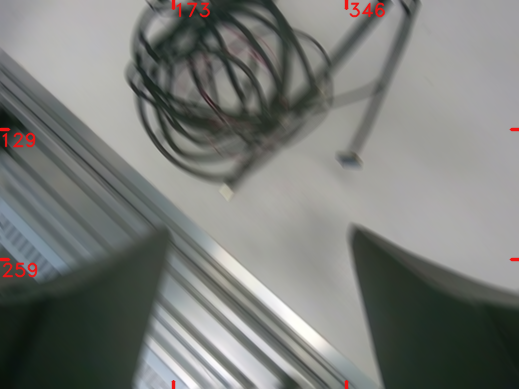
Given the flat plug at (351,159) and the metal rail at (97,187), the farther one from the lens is the metal rail.
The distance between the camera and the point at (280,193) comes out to 323 mm.
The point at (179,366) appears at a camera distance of 317 mm.
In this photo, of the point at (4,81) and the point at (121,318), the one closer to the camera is the point at (121,318).
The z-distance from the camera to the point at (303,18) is 335 mm.
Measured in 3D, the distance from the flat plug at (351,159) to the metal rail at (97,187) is 276 mm.
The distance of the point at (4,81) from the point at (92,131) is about 136 mm.
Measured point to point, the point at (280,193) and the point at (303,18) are 189 mm apart.
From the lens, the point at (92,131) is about 354 mm away.
